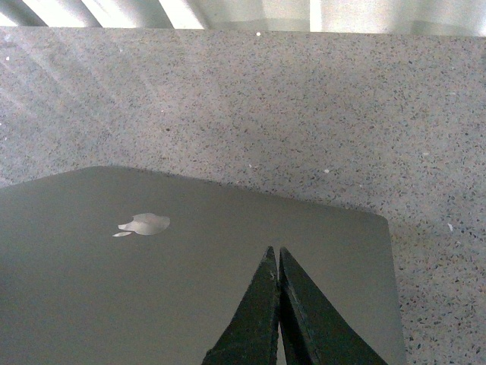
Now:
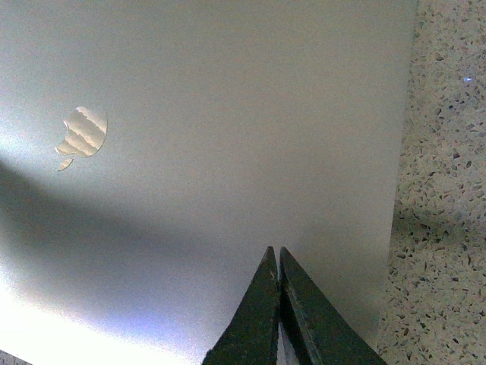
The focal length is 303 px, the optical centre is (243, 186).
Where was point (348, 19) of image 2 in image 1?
[344, 240]
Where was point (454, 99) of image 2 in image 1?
[409, 300]
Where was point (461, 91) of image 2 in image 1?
[413, 295]
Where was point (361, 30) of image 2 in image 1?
[352, 248]
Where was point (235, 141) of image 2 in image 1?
hidden
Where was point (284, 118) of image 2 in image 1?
hidden
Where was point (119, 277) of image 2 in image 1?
out of view
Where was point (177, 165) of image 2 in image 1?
hidden
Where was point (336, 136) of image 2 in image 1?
hidden
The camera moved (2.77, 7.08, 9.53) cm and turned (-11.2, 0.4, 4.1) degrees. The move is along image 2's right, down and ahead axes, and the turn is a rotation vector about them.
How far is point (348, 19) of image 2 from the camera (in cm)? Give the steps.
Match in image 1: (344, 240)
Lens distortion: small
With the camera's turn undone = (344, 240) rotated by (11.2, -0.4, -4.1) degrees = (342, 173)
Shift in y = 173 - 19 = 154 px
Pixels from centre = 173 - 186 = -13 px
Depth = (focal length × move down - pixels from centre × move ahead) / shift = (303 × 7.08 - (-13) × 9.53) / 154 = (2145.24 - (-123.89)) / 154 = 2269.13 / 154 = 14.7 cm
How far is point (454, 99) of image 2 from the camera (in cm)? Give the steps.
Match in image 1: (409, 300)
Lens distortion: small
With the camera's turn undone = (409, 300) rotated by (11.2, -0.4, -4.1) degrees = (404, 225)
Shift in y = 225 - 99 = 126 px
Pixels from centre = 225 - 186 = 39 px
Depth = (focal length × move down - pixels from centre × move ahead) / shift = (303 × 7.08 - 39 × 9.53) / 126 = (2145.24 - 371.67) / 126 = 1773.57 / 126 = 14.1 cm
